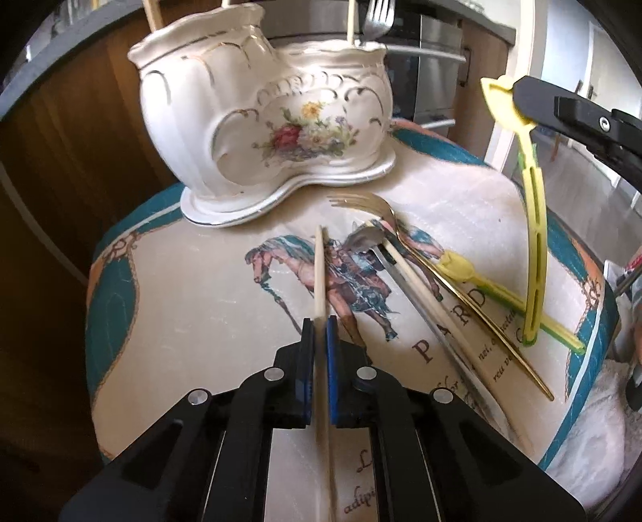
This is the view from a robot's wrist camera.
> what is distance of the wooden chopstick located at 319,277 to the camera
(in centimetres) Round it.
15 cm
> How far does the camera sit from the spot at pixel 396,330, in centimetres? Round it.
13 cm
> which is deeper the spot at pixel 340,251 or the spot at pixel 134,220
The spot at pixel 134,220
> Compute the depth of the spot at pixel 177,102 in camera coordinates. (in centimetres) Round it.
9 cm
> Estimate the distance between the camera and the spot at pixel 172,192. (in centimetres) Round it.
21 cm
> Tell me the distance from the camera to the spot at pixel 437,114. (in centimetres) Round it.
57 cm
